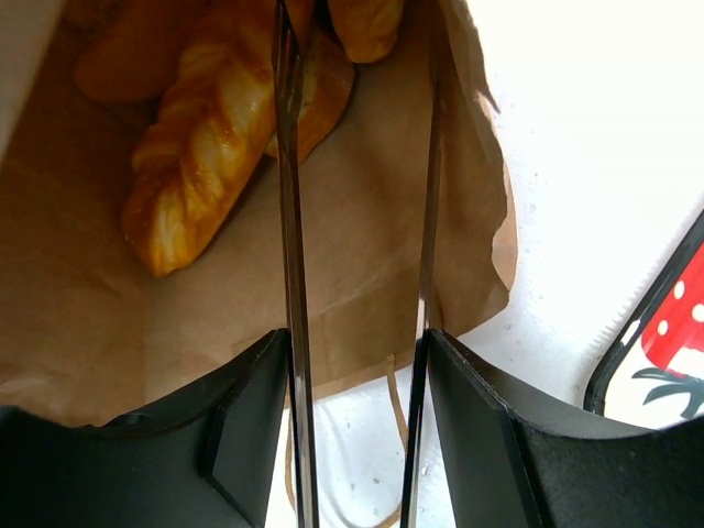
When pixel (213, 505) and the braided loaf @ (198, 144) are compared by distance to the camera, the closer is pixel (213, 505).
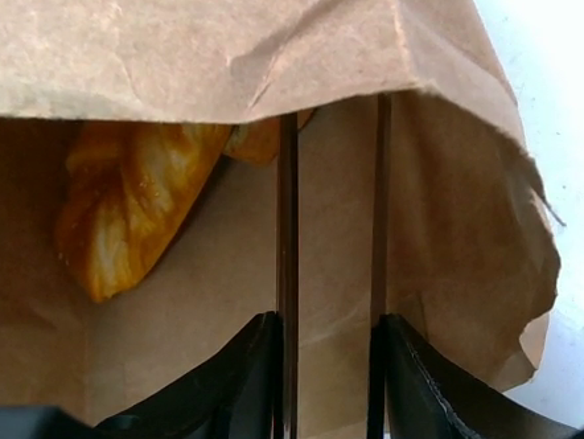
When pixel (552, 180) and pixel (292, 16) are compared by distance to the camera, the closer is pixel (292, 16).
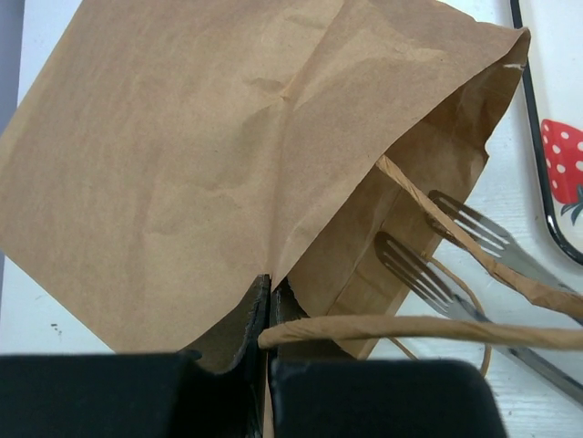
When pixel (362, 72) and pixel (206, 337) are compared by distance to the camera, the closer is pixel (206, 337).
